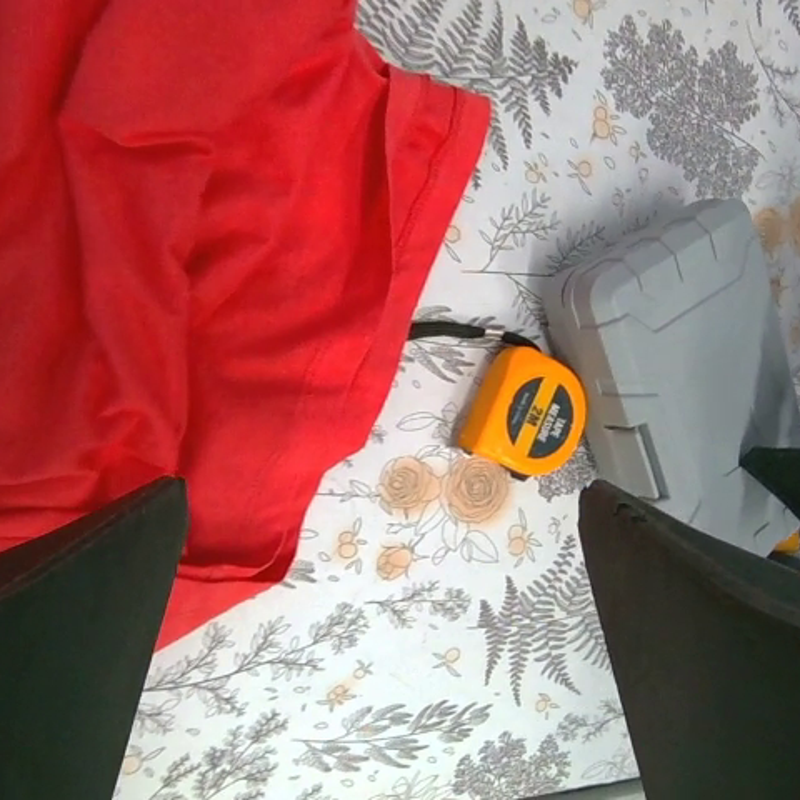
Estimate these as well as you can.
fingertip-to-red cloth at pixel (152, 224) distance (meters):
0.14
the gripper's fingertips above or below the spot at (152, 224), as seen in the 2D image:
below
